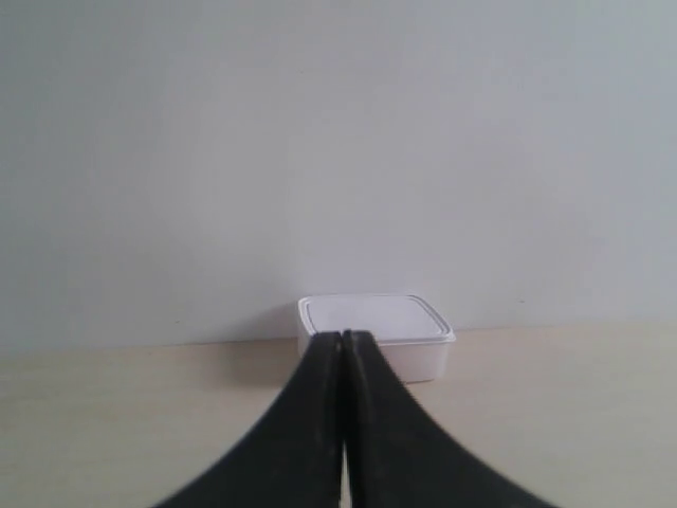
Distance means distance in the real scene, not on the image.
A straight line from the point at 97,149 to the point at 349,102 would be 29.0 cm long.
A straight line from the point at 260,257 to the white container @ 408,332 would be 21.0 cm long.
A straight line from the point at 482,441 to the point at 294,362 would be 24.7 cm long.
A straight line from the point at 156,475 to the point at 385,43 would be 50.4 cm long.
The distance from the camera to the point at 260,257 is 67.2 cm.
The distance between the lens and the white container @ 408,332 is 62.6 cm.
